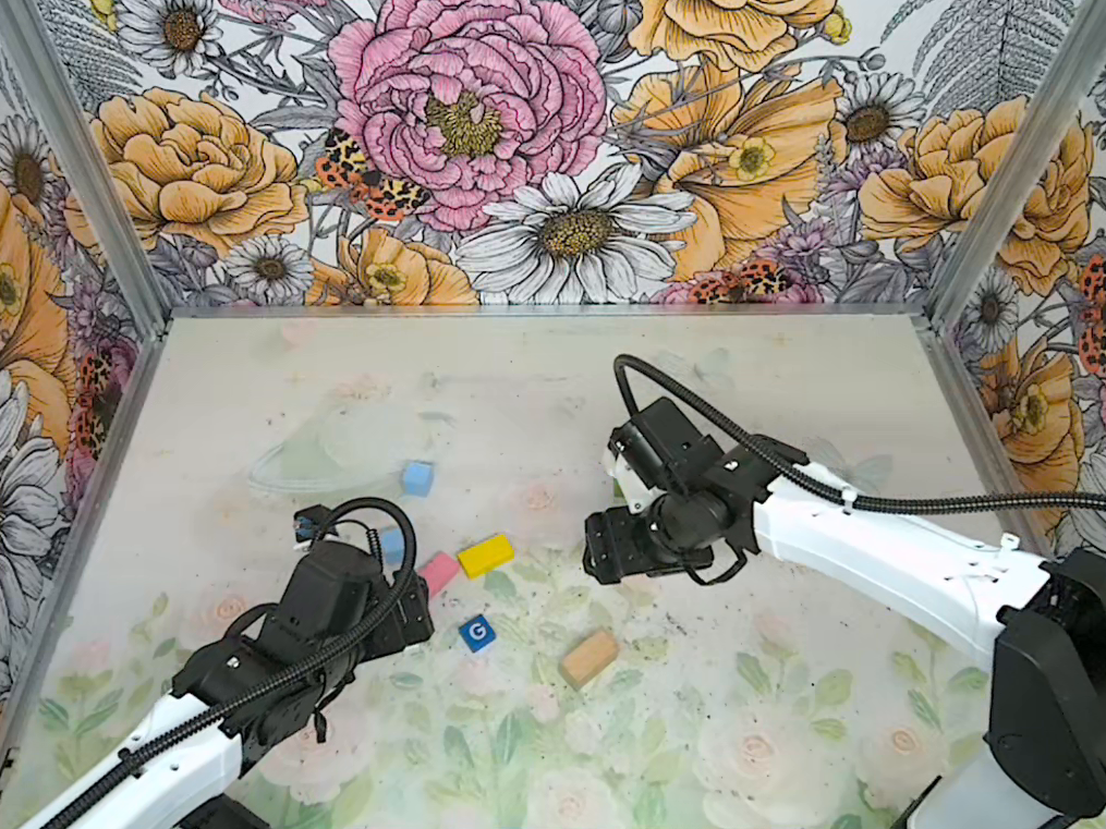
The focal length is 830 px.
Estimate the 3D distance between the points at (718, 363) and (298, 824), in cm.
79.2
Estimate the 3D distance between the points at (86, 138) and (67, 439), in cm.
37.8
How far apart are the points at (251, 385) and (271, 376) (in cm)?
3.1
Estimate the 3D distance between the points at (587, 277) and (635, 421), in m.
0.572
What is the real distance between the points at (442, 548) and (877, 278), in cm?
77.2
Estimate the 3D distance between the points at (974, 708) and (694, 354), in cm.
55.0
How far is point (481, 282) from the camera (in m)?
1.242
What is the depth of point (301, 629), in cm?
62.4
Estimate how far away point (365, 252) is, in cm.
119.8
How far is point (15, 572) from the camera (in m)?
0.935
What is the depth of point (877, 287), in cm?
125.8
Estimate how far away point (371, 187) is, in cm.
111.3
